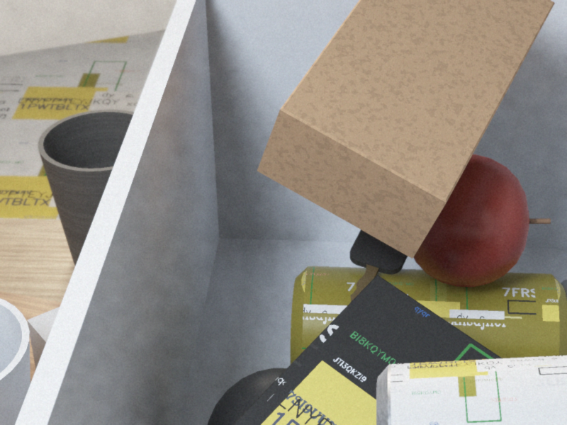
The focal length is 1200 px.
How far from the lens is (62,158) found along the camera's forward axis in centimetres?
69.8

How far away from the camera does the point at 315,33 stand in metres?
0.645

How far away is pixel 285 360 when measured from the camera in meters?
0.629

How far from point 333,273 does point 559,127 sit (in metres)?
0.169

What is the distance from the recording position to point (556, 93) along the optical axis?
0.653 m

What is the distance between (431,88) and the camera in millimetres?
510

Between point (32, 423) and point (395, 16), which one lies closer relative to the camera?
point (32, 423)

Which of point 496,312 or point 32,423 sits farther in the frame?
point 496,312

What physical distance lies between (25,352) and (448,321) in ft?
0.641

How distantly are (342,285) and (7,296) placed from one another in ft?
0.707

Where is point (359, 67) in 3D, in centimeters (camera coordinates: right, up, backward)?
(3.2, 6.1, -50.6)

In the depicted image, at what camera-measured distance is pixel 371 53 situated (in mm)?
513

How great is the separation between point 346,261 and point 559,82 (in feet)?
0.520

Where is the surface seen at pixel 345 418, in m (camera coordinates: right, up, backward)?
(0.023, -0.078, -0.456)

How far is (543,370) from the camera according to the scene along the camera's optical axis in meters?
0.389

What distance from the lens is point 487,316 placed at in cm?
56.1

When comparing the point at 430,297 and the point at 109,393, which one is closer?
the point at 109,393
